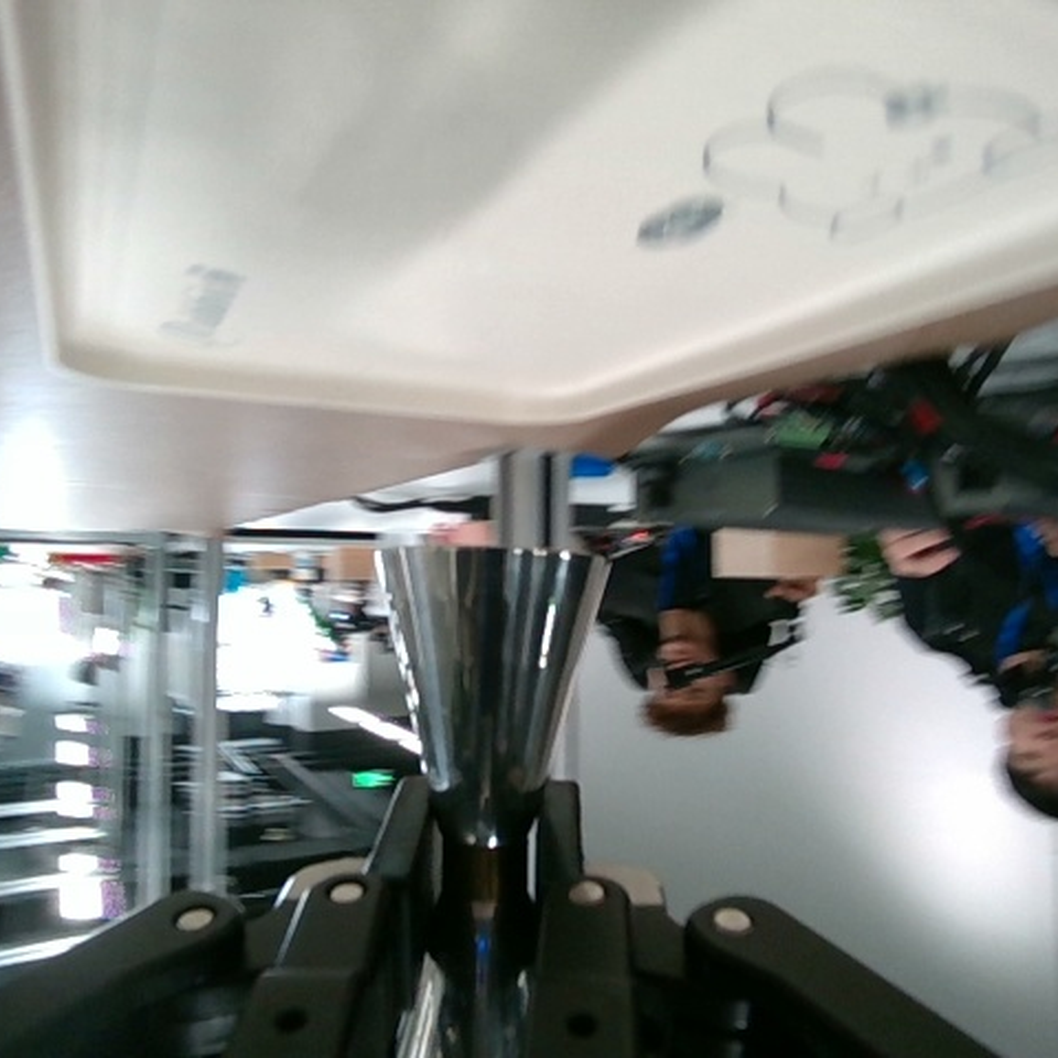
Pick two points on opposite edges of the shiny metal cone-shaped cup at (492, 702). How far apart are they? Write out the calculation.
True span ≈ 4.9 cm
Edges: (492, 549), (492, 847)
Span in the image = 847 - 549 = 298 px
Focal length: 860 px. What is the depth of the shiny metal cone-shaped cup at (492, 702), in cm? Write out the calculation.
Distance from the camera = focal length * true span / span in the image = 860 * 4.9 / 298 = 14.1 cm
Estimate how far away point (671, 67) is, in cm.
14.3
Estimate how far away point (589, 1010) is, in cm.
8.7
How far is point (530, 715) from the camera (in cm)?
13.7
